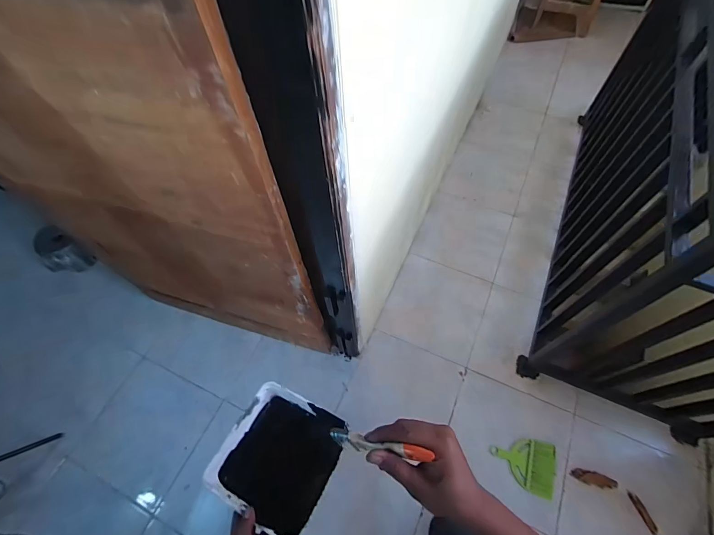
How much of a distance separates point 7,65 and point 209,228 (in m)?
0.361

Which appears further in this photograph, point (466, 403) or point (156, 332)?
point (156, 332)

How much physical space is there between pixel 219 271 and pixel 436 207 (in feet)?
3.854

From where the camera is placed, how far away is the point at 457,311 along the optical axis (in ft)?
4.616

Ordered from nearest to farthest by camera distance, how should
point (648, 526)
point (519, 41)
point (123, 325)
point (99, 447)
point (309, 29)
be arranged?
point (309, 29) < point (648, 526) < point (99, 447) < point (123, 325) < point (519, 41)

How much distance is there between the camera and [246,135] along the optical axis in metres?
0.469

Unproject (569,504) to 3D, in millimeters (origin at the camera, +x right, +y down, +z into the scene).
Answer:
(668, 748, 1117)

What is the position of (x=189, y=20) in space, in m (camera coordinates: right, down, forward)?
(-0.165, -0.244, 0.349)

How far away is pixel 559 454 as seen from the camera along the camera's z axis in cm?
118.5

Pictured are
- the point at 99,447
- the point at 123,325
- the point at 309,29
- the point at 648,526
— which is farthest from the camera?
the point at 123,325

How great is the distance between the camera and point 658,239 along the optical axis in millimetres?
774

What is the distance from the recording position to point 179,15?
0.351 meters

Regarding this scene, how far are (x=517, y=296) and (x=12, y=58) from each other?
5.030 ft

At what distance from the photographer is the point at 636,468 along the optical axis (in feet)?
3.782

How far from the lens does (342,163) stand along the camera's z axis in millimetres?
519

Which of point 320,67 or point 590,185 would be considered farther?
point 590,185

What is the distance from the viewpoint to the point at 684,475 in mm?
1136

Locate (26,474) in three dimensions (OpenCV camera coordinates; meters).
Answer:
(-1.124, 0.706, 1.201)

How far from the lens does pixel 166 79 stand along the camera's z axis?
0.425m

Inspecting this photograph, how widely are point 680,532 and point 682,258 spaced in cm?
94.1

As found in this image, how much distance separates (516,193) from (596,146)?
430 millimetres

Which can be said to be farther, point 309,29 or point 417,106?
point 417,106

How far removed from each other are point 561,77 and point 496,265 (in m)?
1.360
